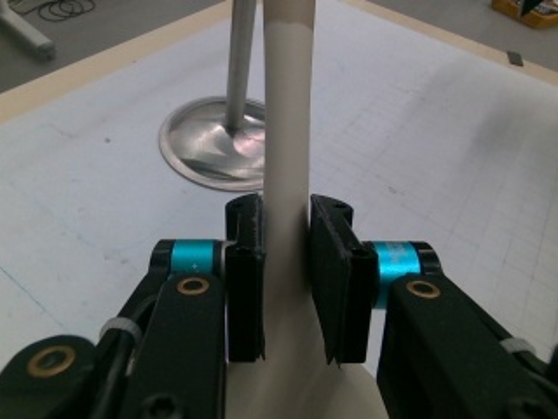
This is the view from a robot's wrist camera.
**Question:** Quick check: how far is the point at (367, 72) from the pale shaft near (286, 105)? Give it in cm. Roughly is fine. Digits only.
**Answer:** 47

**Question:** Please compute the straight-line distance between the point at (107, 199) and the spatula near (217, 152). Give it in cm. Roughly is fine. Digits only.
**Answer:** 11

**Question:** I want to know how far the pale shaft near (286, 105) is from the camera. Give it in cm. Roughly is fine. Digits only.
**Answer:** 10

